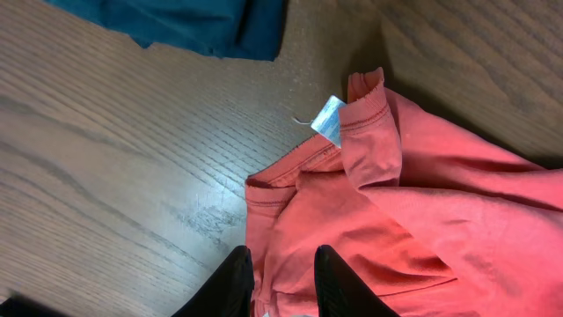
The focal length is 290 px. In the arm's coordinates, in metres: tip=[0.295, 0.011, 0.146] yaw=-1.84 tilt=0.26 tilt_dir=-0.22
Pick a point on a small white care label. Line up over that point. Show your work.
Small white care label: at (325, 124)
Going straight down, the gripper lands at: (285, 162)
Error right in the picture ~ 0.034 m
Error up in the picture ~ 0.034 m
Picture right, in the arm's axes = (cos(yaw), sin(yaw)) = (cos(-1.84), sin(-1.84)) = (-0.266, -0.964)
Picture up, in the arm's axes = (-sin(yaw), cos(yaw)) = (0.964, -0.266)
Move = error right * picture right + error up * picture up = 0.034 * (-0.266, -0.964) + 0.034 * (0.964, -0.266) = (0.024, -0.042) m
New position = tip + move = (0.295, 0.011) + (0.024, -0.042) = (0.319, -0.031) m
Length of the move = sqrt(0.024**2 + (-0.042)**2) = 0.048 m
Lined up before moving (within 0.02 m)? 0.048 >= 0.02, so no
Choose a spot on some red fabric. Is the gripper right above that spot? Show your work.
Red fabric: at (433, 208)
Going straight down, the gripper lands at: (285, 162)
Error right in the picture ~ 0.118 m
Error up in the picture ~ -0.029 m
Picture right, in the arm's axes = (cos(yaw), sin(yaw)) = (cos(-1.84), sin(-1.84)) = (-0.266, -0.964)
Picture up, in the arm's axes = (-sin(yaw), cos(yaw)) = (0.964, -0.266)
Move = error right * picture right + error up * picture up = 0.118 * (-0.266, -0.964) + (-0.029) * (0.964, -0.266) = (-0.059, -0.106) m
New position = tip + move = (0.295, 0.011) + (-0.059, -0.106) = (0.236, -0.095) m
Length of the move = sqrt((-0.059)**2 + (-0.106)**2) = 0.121 m
Lined up (within 0.02 m)? 0.121 >= 0.02, so no
